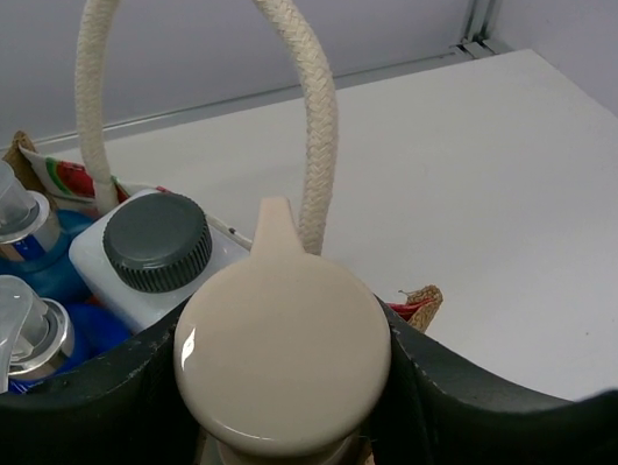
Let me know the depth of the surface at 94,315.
The depth is 17.6 centimetres.
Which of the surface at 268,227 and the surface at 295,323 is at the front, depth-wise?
The surface at 295,323, it seems.
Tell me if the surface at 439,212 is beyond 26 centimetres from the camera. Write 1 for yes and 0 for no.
1
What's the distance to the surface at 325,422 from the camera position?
It's about 8.5 centimetres away.
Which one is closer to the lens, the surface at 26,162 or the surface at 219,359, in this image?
the surface at 219,359
